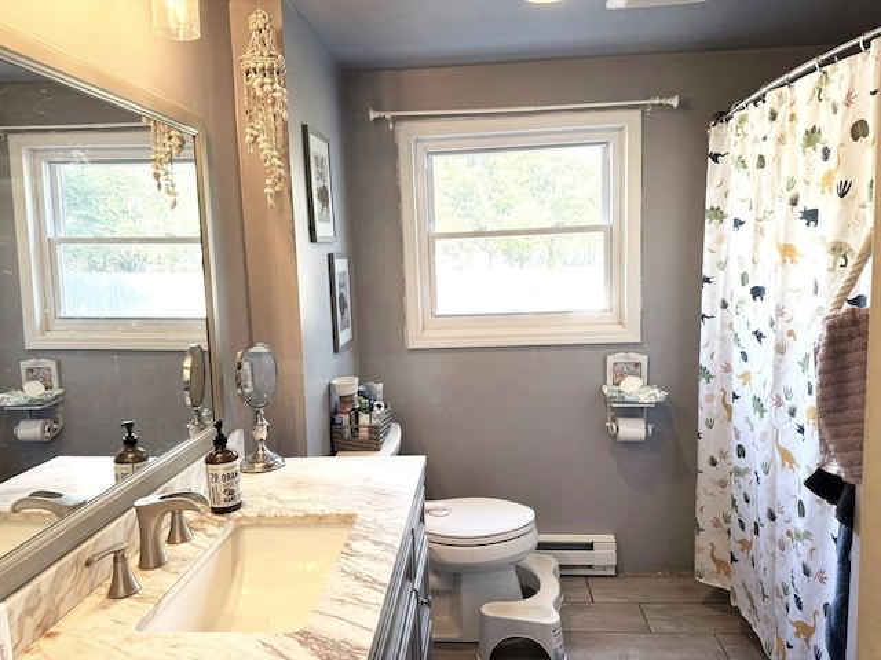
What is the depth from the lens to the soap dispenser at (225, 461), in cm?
152.8
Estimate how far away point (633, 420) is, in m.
2.846
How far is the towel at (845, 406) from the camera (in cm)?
149.1
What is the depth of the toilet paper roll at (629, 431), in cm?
274.6
